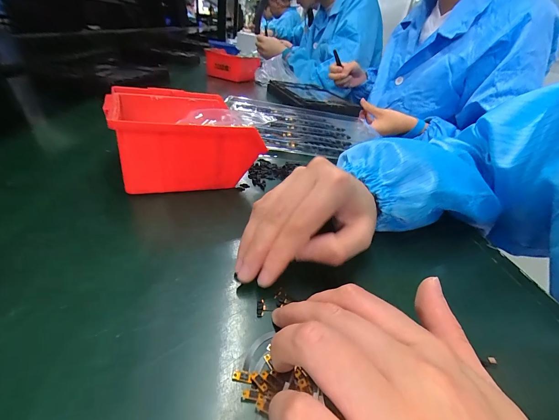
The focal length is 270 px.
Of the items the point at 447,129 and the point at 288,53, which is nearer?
the point at 447,129

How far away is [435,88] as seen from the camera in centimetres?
59.7

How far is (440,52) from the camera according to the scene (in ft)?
1.92

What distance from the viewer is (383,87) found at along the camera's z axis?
751 mm

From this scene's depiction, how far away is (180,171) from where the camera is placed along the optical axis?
0.800 feet

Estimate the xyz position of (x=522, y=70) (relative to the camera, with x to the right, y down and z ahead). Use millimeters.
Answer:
(440, -252, 494)

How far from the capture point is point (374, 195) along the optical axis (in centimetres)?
22.0

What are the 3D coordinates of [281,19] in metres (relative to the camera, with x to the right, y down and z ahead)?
(0.016, -1.505, 2.166)

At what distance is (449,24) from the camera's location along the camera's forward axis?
1.830 ft

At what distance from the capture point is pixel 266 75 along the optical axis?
82.8 cm

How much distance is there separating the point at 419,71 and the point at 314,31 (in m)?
0.62

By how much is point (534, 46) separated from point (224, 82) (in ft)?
2.25

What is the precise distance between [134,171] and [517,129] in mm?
355

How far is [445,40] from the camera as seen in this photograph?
0.59 m

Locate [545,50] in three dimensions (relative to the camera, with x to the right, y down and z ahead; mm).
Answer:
(464, -278, 476)

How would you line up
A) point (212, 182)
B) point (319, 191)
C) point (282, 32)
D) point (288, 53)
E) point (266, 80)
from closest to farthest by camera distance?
point (319, 191) → point (212, 182) → point (266, 80) → point (288, 53) → point (282, 32)

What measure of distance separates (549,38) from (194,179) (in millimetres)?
650

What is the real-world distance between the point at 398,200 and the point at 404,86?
57.0 cm

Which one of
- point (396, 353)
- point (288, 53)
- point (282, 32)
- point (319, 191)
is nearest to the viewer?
point (396, 353)

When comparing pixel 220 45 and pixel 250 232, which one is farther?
pixel 220 45

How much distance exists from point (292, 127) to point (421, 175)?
257 millimetres

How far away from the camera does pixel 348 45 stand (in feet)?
2.86

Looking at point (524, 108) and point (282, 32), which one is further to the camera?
point (282, 32)
